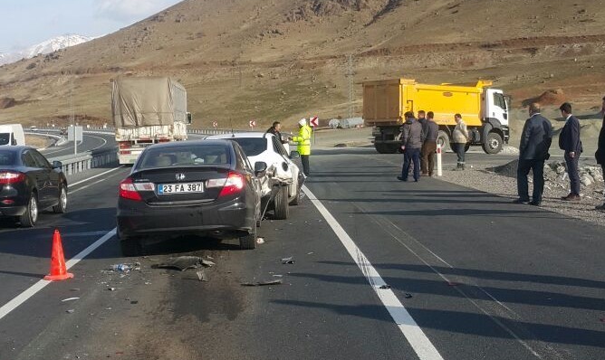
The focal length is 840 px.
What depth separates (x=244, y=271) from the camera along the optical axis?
9.45 metres

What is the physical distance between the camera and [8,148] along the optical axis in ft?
50.6

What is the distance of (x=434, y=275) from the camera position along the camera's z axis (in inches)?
349

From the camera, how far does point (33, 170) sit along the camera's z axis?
14961 mm

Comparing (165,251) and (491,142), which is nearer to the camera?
(165,251)

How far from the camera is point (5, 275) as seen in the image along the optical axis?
974 cm

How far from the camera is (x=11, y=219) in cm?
1584

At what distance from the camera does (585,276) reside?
864 cm

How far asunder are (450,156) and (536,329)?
2976 cm

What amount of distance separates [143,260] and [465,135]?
18003 mm

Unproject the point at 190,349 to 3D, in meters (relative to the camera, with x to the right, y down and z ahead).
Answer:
(-0.83, 1.27, 6.29)

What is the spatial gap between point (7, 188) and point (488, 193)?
396 inches

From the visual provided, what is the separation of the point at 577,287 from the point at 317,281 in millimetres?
2567

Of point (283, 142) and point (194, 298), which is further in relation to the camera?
point (283, 142)

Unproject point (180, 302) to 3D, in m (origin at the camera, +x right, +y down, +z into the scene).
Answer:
(-1.15, 1.16, 7.98)

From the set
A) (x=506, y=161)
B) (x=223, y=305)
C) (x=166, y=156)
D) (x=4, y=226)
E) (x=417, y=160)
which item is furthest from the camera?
(x=506, y=161)

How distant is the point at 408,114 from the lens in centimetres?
2201

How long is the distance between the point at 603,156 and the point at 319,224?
4.78 meters

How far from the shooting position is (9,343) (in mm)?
6608

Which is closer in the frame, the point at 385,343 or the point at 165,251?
the point at 385,343

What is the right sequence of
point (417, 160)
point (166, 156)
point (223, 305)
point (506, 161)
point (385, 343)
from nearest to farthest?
point (385, 343), point (223, 305), point (166, 156), point (417, 160), point (506, 161)

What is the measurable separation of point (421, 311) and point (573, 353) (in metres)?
1.59

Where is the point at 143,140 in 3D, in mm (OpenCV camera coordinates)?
(-6462, -1602, 34273)
